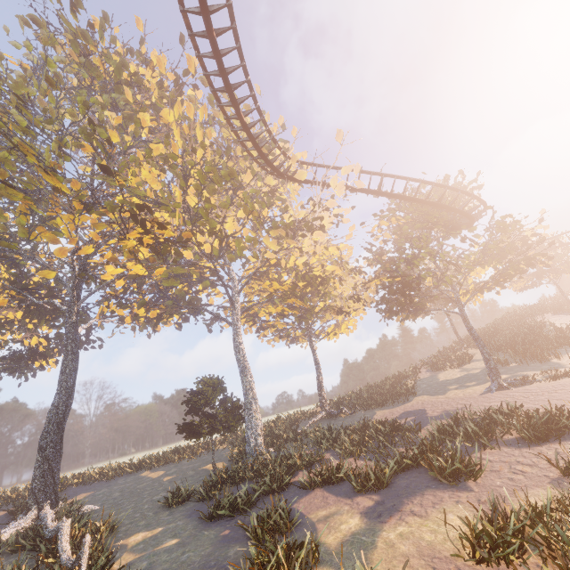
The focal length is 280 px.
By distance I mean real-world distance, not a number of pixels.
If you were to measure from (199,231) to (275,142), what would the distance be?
8880 millimetres

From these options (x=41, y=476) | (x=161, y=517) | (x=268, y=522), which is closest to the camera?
(x=268, y=522)

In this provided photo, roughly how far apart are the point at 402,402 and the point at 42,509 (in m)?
26.9

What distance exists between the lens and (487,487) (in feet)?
32.7

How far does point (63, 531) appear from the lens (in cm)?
1127

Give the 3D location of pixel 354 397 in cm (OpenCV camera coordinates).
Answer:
(771, 1259, 3184)

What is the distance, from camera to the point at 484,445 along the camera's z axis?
12.6 m

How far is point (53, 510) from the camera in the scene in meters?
17.2

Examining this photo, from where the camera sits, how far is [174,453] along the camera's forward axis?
26031 mm

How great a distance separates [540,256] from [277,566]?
2906 cm

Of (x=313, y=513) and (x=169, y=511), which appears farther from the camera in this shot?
(x=169, y=511)

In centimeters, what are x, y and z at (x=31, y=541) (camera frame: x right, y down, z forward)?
(-1268, 1281, 1426)

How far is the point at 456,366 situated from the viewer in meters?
33.1

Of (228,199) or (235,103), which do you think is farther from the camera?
(228,199)

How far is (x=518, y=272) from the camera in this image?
25.3 meters

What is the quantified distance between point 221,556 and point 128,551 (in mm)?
5357

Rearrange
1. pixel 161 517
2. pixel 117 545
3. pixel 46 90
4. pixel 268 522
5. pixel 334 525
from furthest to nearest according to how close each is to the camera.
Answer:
pixel 46 90 > pixel 161 517 > pixel 117 545 > pixel 268 522 > pixel 334 525

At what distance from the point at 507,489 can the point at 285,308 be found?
19.8 m

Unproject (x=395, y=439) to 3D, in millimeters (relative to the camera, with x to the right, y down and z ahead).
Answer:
(6851, 9548, 17609)

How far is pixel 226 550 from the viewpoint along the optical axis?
10.1m

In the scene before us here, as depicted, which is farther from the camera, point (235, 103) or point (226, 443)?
point (226, 443)

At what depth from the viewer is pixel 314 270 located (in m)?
28.4

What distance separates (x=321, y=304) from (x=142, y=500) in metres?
26.7
